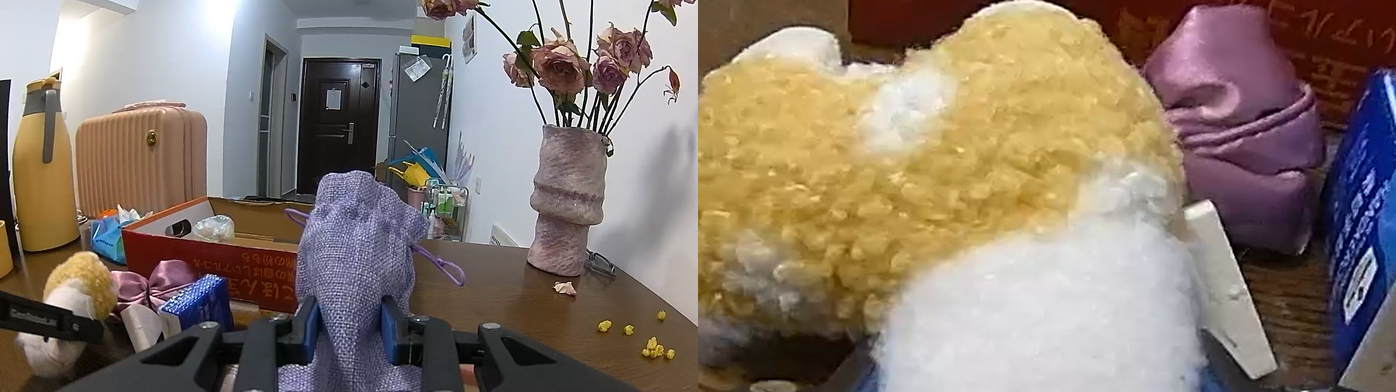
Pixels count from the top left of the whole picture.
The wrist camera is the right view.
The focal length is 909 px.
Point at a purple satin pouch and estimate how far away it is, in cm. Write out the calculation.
Position in the image: (1231, 117)
Edges: (1199, 6), (1296, 255)
Span in pixels = √((1296 − 1199)² + (255 − 6)²) = 267 px
Real span ≈ 7.4 cm
Distance = focal length × real span ÷ span in pixels = 909 × 7.4 ÷ 267 = 25.2 cm
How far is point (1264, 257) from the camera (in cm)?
25.0
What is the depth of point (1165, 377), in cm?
11.7
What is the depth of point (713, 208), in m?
0.15
